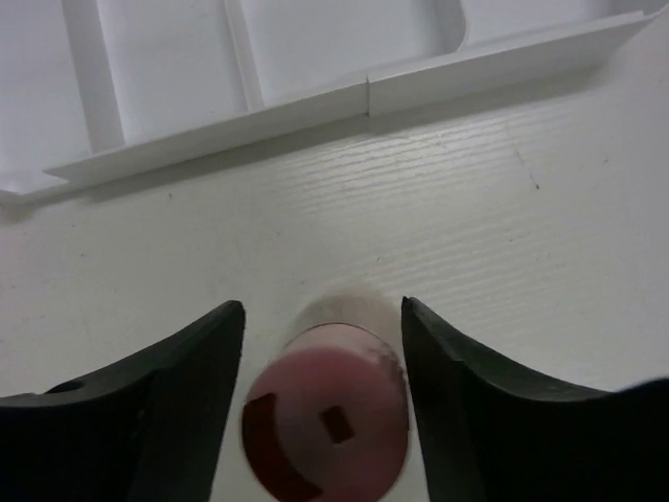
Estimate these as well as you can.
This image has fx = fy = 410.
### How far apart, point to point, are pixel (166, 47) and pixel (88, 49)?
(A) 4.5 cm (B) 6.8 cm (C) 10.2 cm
A

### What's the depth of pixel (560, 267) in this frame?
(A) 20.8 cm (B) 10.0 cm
A

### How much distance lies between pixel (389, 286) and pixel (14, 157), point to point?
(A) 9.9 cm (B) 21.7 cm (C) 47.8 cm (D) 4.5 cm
B

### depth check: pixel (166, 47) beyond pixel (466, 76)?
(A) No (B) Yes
B

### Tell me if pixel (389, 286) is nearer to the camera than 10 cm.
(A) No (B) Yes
A

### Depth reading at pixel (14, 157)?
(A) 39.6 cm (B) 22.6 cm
B

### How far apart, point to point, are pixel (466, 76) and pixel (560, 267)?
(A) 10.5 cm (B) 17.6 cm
A

